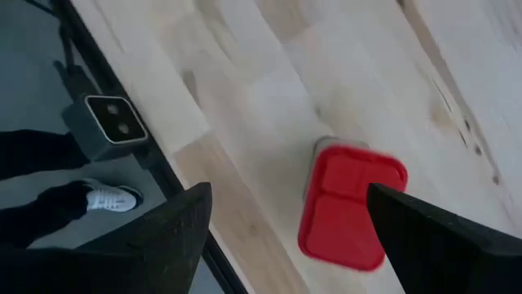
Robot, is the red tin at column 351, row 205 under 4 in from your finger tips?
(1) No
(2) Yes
2
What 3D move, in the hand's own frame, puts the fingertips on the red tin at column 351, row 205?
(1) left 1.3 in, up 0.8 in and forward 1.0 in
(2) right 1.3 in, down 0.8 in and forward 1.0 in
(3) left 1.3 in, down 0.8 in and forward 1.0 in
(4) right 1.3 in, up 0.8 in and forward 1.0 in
2
